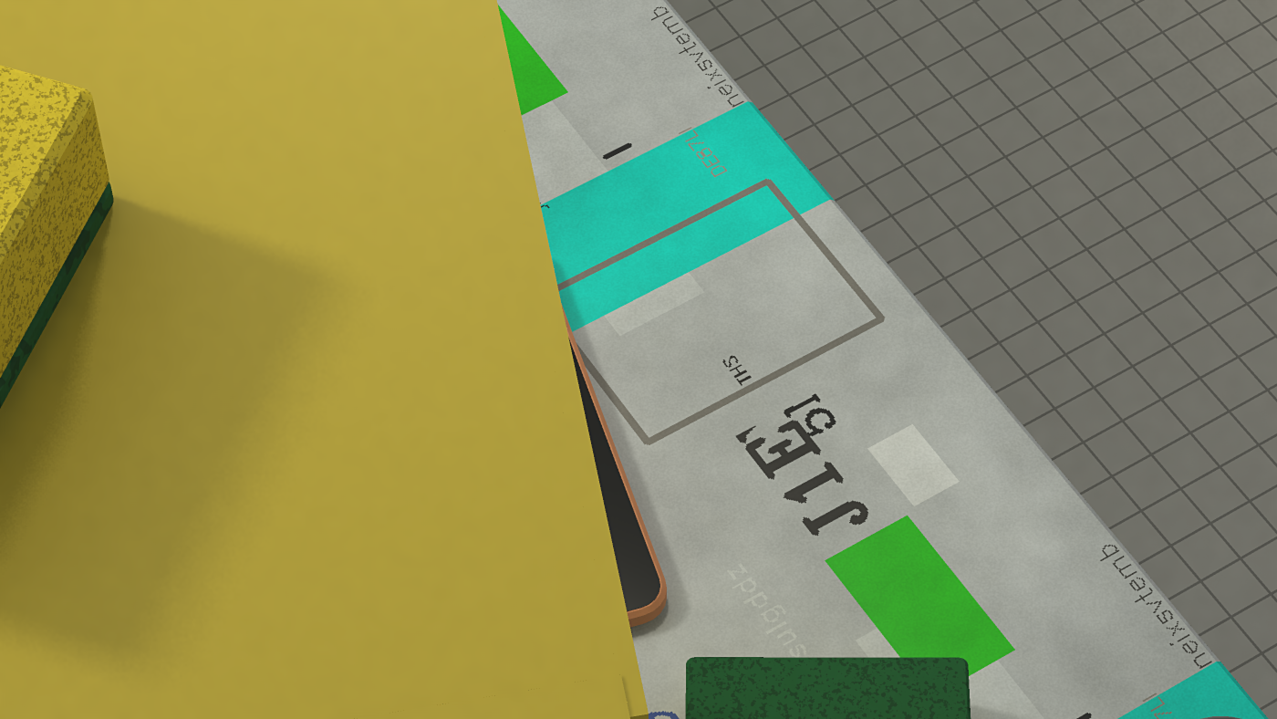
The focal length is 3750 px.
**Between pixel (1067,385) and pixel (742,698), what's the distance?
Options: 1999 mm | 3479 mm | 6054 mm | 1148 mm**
1148 mm

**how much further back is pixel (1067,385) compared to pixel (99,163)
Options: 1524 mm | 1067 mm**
1524 mm

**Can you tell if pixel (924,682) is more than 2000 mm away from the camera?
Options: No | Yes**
No

